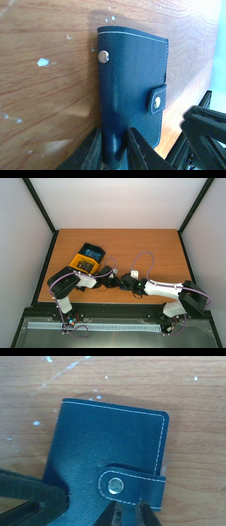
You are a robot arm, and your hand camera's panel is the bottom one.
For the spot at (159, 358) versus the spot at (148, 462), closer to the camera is the spot at (148, 462).
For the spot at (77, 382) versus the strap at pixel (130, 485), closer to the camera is the strap at pixel (130, 485).
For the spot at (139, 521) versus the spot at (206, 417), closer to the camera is the spot at (139, 521).
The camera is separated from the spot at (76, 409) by 13.3 cm.
